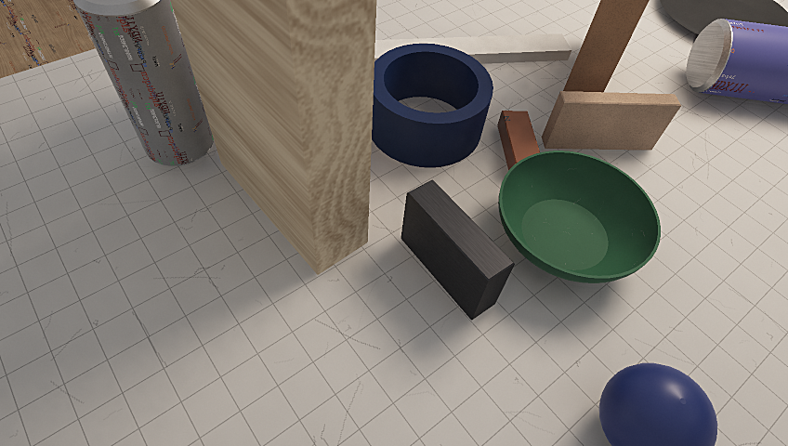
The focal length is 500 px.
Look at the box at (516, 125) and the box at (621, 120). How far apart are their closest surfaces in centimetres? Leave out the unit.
1.4
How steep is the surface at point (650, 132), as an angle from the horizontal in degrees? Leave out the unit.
90
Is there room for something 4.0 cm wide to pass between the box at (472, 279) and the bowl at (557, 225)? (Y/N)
N.
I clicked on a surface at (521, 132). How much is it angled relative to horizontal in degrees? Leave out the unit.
0
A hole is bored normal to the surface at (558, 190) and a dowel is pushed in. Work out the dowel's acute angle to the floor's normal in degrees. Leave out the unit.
37
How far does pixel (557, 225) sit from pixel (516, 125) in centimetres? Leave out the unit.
9.7
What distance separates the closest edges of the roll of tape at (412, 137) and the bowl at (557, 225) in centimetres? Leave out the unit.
4.7
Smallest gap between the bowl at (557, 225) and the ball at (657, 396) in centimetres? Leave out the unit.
5.4
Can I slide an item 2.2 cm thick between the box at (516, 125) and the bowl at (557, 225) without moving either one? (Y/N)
N.
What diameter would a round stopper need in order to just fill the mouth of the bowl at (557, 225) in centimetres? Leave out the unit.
10.7
